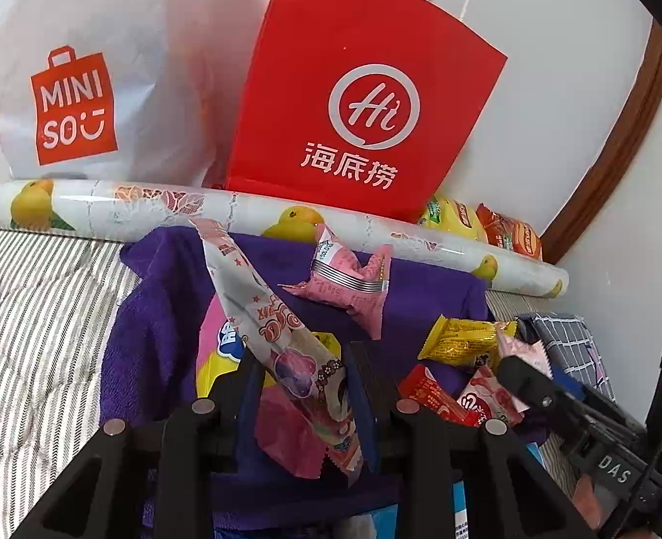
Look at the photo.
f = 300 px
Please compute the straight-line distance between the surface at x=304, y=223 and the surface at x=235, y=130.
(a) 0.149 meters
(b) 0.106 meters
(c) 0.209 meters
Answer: b
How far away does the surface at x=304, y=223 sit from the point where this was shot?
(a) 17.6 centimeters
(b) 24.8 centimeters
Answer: b
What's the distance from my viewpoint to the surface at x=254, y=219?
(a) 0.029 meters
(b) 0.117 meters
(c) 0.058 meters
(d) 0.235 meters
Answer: d
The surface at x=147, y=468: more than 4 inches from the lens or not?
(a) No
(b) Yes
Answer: a
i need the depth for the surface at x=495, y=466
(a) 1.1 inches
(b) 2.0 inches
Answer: b
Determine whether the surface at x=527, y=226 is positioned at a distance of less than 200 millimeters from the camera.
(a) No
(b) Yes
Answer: a
